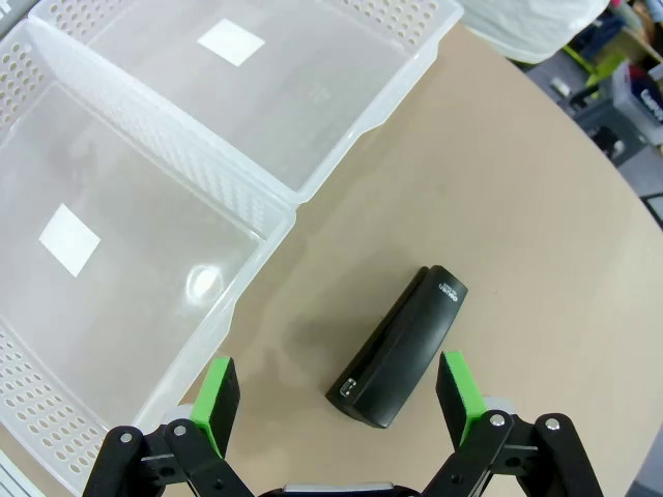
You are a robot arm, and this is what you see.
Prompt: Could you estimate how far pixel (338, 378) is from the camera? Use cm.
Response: 25.0 centimetres or so.

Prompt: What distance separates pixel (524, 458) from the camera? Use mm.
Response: About 92 millimetres from the camera.

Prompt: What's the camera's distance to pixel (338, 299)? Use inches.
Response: Around 10.2 inches.

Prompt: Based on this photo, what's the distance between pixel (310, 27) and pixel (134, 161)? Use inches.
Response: Around 7.4 inches, point to point.

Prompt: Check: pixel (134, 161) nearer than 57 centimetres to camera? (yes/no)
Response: Yes

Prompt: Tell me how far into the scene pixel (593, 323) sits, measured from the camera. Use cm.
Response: It's roughly 29.2 centimetres from the lens.

